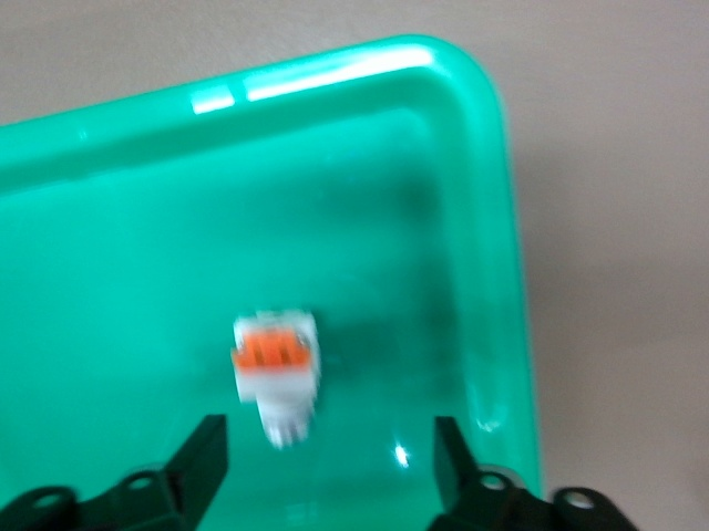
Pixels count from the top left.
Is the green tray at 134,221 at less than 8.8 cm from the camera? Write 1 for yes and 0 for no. 0
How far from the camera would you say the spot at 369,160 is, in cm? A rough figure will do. approximately 20 cm
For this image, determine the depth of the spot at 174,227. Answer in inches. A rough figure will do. approximately 8 in
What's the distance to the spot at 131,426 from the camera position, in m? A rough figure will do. approximately 0.25 m
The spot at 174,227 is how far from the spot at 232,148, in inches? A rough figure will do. approximately 2 in
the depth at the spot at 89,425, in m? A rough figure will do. approximately 0.25 m
